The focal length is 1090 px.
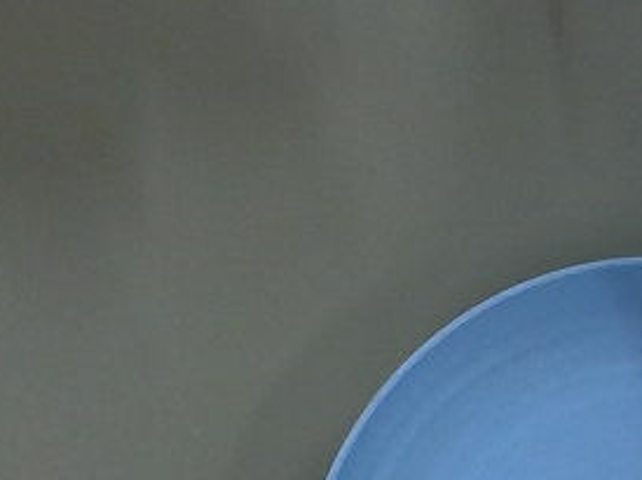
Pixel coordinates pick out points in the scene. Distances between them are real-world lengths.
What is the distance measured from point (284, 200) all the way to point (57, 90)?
8.2 cm

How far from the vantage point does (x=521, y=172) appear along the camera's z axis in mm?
367

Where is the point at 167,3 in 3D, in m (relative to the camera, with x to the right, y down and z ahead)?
(-0.050, -0.078, 0.386)

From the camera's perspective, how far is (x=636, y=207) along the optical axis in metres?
0.36

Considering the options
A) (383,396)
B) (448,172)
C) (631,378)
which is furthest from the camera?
(448,172)

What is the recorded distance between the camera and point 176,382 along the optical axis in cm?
34.5

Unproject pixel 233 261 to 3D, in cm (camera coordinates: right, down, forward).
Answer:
(-2.8, 0.7, 35.7)

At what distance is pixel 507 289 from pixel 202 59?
130 mm

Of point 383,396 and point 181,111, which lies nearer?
point 383,396

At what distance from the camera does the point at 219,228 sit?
36.1cm

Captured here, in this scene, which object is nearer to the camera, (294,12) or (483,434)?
(483,434)

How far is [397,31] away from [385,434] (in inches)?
5.61

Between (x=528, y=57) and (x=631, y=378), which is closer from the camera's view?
(x=631, y=378)

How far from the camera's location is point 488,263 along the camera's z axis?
1.172ft

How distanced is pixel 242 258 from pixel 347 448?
77 millimetres

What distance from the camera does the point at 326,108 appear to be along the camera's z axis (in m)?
0.37

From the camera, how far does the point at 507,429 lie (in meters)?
0.34

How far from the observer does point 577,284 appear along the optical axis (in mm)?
334

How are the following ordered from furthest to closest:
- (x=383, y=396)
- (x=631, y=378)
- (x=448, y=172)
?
(x=448, y=172) > (x=631, y=378) > (x=383, y=396)

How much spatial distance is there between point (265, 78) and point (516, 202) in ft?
0.31

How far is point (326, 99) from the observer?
0.38m

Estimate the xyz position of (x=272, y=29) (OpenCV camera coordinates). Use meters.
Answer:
(-0.015, -0.070, 0.382)

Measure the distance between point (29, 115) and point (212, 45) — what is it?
63 mm
